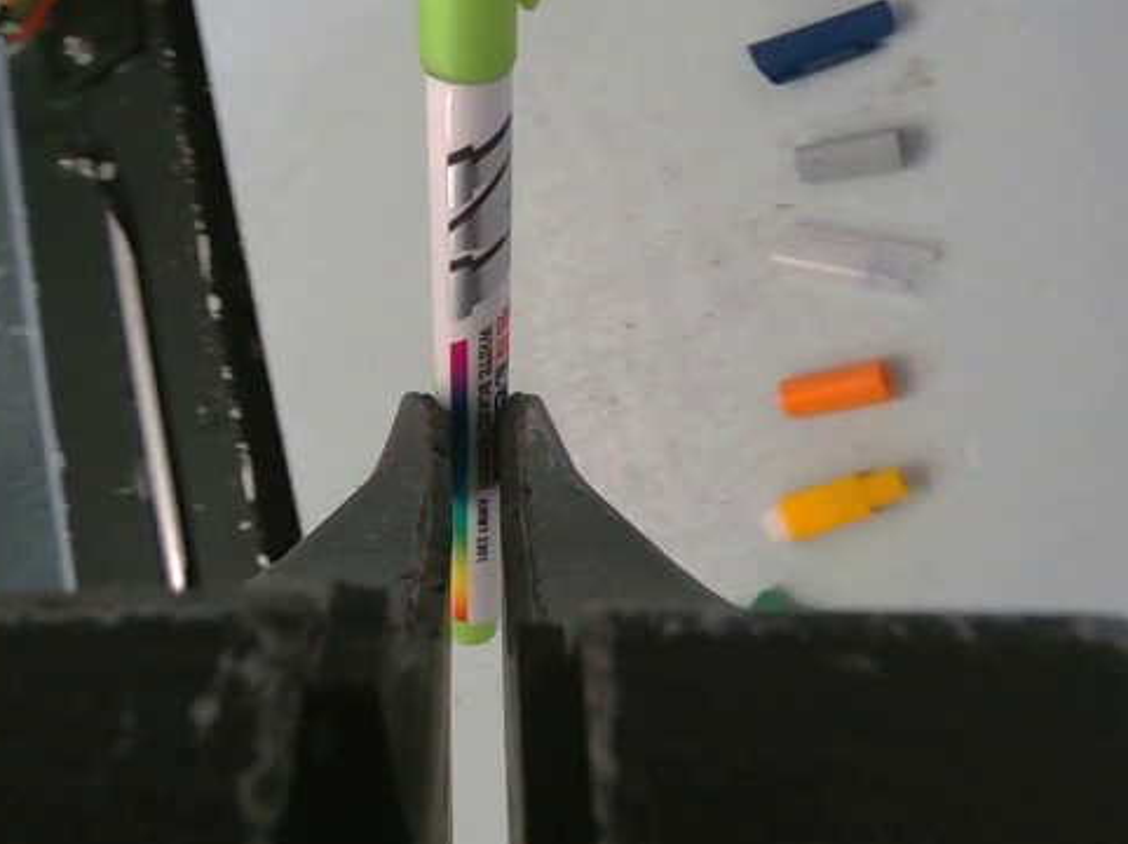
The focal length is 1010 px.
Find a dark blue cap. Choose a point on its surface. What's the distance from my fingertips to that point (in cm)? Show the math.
Where the fingertips would meet: pixel (479, 420), depth ~ 14.9 cm
Dark blue cap: pixel (852, 33), depth ~ 29.5 cm
Ahead = object depth - fingertip depth = 29.5 - 14.9 = 14.6 cm
Right of the fingertips ~ 10.9 cm
Down from the fingertips ~ -9.6 cm
Total distance = sqrt(ahead**2 + right**2 + down**2) = sqrt(14.6**2 + 10.9**2 + (-9.6)**2) = 20.6 cm
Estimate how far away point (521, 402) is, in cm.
13.7
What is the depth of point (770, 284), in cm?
31.1
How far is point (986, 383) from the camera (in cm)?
27.6
